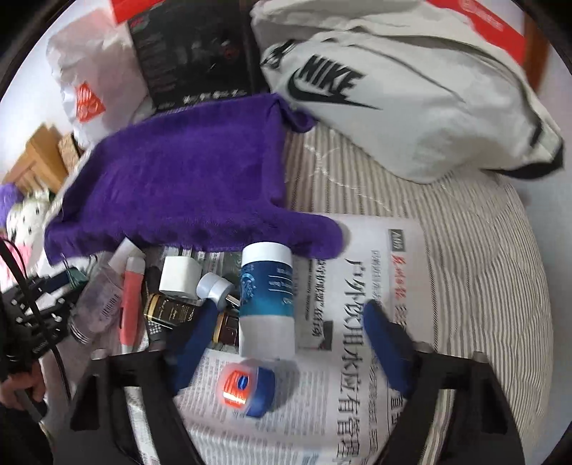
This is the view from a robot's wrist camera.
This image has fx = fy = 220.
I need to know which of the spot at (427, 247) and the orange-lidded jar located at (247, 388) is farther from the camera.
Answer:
My answer is the spot at (427, 247).
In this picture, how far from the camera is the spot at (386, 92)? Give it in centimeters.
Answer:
Roughly 15.4 cm from the viewpoint.
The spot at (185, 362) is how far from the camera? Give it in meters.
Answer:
The spot at (185, 362) sits about 0.066 m away.
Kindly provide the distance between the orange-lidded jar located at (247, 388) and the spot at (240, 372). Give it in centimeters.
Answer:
That's roughly 1.2 cm.
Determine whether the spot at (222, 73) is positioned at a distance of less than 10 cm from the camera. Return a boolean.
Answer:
False
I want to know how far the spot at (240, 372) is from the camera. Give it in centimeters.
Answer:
12.1 cm.
